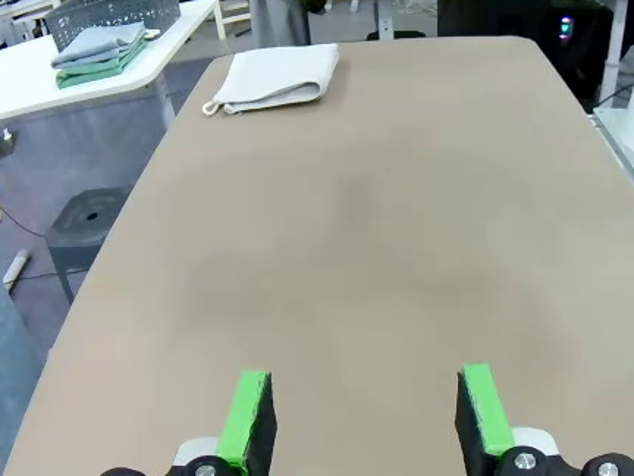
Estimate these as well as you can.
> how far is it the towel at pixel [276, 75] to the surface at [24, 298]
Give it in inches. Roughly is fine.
About 65 in.
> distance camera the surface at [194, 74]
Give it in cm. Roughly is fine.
About 333 cm.
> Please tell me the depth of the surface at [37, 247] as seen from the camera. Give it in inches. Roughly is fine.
About 85 in.
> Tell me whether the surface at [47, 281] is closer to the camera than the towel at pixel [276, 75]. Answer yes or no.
No.
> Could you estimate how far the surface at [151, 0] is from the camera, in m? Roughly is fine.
About 1.12 m.
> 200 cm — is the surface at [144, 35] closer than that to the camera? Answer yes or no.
Yes.
